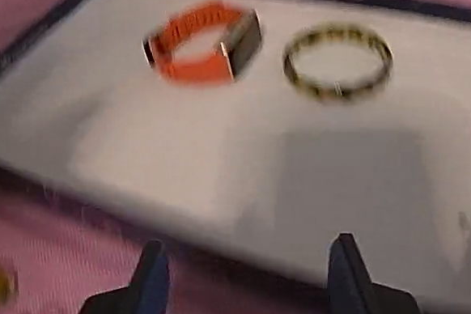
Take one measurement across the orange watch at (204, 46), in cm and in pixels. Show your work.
Physical size ≈ 6.6 cm
Endpoints: (158, 70), (258, 20)
Size in the image = sqrt((258 - 158)^2 + (70 - 20)^2) = 112 px
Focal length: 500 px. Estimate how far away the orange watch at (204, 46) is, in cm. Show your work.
Depth = focal length * physical size / size in the image = 500 * 6.6 / 112 = 29.5 cm
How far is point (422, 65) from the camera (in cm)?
27.0
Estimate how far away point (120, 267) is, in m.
0.209
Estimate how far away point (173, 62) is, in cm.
28.1
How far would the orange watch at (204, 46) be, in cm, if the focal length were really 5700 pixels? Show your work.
Depth = focal length * physical size / size in the image = 5700 * 6.6 / 112 = 335.9 cm
